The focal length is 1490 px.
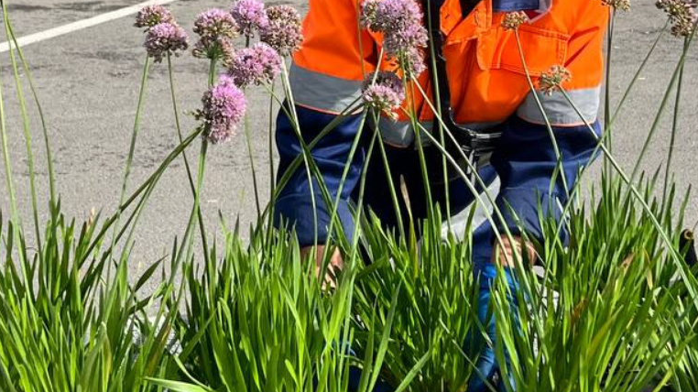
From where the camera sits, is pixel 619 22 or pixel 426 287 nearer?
pixel 426 287

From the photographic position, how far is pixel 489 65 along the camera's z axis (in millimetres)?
2968

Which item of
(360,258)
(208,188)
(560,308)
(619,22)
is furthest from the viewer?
(619,22)

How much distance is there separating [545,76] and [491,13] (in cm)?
47

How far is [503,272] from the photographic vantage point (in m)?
2.41

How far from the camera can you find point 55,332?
2223 mm

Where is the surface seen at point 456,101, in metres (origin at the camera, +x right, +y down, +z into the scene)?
(0.22, -0.20, 3.05)

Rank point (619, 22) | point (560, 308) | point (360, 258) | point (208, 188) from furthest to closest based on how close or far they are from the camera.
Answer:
1. point (619, 22)
2. point (208, 188)
3. point (360, 258)
4. point (560, 308)

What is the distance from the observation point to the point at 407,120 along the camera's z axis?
3011 mm

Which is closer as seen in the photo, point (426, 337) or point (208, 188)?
point (426, 337)

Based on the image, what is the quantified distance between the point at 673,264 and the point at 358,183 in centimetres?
88

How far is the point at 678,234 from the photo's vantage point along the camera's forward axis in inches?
101

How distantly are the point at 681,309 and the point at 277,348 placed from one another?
0.71m

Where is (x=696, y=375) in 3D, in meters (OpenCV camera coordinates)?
(0.56, 0.29, 2.41)

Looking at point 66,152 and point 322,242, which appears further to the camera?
point 66,152

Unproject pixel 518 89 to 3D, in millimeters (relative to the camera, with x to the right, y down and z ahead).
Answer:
(344, -217, 3013)

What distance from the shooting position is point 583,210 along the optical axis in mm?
2581

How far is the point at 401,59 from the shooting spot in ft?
7.51

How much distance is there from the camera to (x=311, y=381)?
7.38 feet

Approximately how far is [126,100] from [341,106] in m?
4.78

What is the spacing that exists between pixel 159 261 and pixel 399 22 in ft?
1.84

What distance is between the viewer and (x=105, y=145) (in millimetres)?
6708

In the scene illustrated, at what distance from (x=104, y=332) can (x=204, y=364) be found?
20cm
